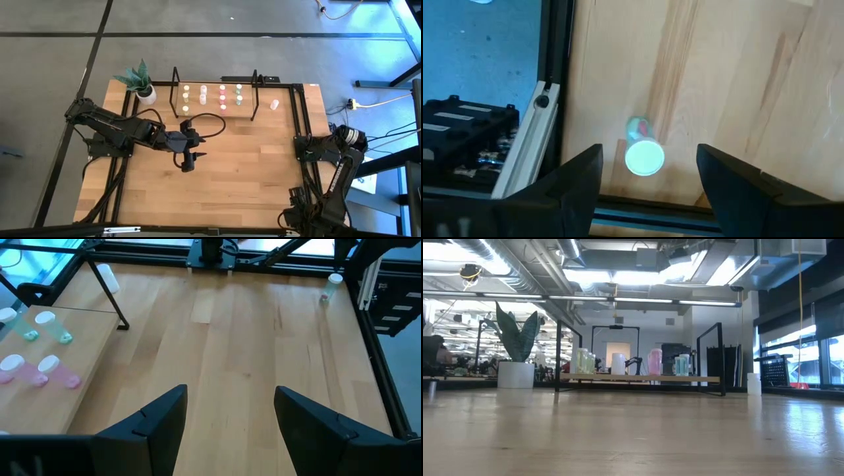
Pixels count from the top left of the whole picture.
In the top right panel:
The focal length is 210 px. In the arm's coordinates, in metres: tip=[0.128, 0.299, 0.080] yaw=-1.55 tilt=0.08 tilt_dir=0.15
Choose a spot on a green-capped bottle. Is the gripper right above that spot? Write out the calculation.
Green-capped bottle: pixel (644, 156)
Going straight down, the gripper lands at: (645, 107)
Gap right in the picture ≈ -0.003 m
Gap up in the picture ≈ -0.017 m
Picture right, in the arm's axes = (cos(yaw), sin(yaw)) = (cos(-1.55), sin(-1.55)) = (0.021, -1.000)
Picture up, in the arm's axes = (-sin(yaw), cos(yaw)) = (1.000, 0.021)
Move = gap right · picture right + gap up · picture up = -0.003 · (0.021, -1.000) + (-0.017) · (1.000, 0.021) = (-0.017, 0.003) m
Target = tip + move = (0.128, 0.299) + (-0.017, 0.003) = (0.111, 0.302) m
Distance to move = √((-0.017)² + 0.003²) = 0.017 m
Lined up (within 0.02 m)? 0.017 < 0.02, so yes
